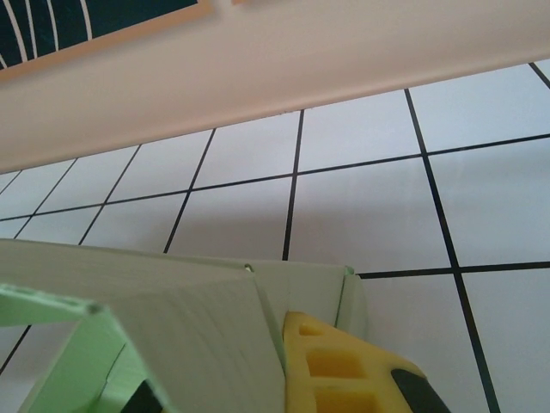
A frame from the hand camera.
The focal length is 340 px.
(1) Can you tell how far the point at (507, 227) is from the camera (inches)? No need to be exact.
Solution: 8
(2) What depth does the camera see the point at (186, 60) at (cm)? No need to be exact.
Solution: 36
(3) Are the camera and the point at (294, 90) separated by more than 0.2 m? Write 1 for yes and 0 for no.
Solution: 1
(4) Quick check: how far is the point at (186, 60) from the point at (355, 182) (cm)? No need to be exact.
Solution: 23
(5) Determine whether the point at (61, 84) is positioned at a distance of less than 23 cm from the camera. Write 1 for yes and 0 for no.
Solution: 0
